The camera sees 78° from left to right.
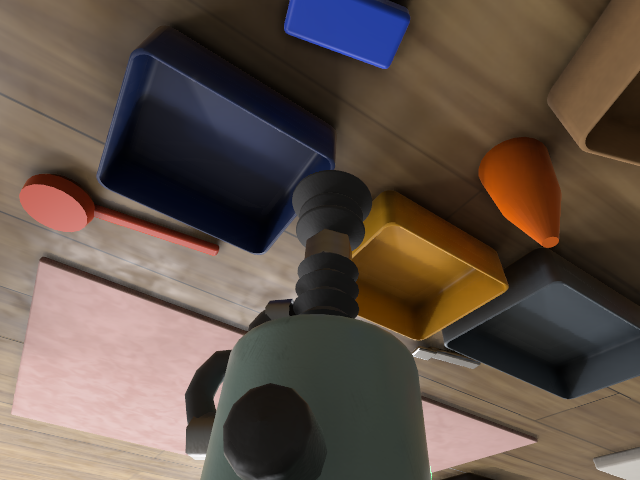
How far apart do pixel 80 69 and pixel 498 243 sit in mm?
372

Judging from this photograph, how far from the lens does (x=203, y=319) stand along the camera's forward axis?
487 millimetres

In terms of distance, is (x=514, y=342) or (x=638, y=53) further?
(x=514, y=342)

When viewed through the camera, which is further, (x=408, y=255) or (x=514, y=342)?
(x=514, y=342)

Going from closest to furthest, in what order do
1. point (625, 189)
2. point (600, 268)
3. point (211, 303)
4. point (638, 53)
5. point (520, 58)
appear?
point (638, 53), point (520, 58), point (625, 189), point (600, 268), point (211, 303)

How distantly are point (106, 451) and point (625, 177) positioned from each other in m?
1.10

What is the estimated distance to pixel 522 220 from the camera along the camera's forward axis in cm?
26.9

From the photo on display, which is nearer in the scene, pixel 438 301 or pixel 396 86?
pixel 396 86

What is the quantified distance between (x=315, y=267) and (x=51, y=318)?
53.6 cm

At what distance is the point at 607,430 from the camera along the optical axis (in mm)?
673

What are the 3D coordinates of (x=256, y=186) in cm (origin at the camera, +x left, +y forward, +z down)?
(5.4, 34.0, -4.6)

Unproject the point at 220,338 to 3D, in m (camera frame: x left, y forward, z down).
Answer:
(0.129, 0.514, 0.128)

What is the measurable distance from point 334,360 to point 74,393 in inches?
30.44

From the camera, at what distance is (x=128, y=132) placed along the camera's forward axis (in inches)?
12.07

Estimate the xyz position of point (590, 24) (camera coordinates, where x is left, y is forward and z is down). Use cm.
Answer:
(-16.4, 24.1, -13.1)

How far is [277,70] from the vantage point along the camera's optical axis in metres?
0.27

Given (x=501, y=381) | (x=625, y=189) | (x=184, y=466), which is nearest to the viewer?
(x=625, y=189)

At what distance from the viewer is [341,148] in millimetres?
312

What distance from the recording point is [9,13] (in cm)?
25.6

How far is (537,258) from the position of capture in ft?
1.20

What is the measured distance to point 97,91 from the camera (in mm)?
290

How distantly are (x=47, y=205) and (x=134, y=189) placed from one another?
105 millimetres

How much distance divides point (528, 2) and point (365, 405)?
10.50 inches
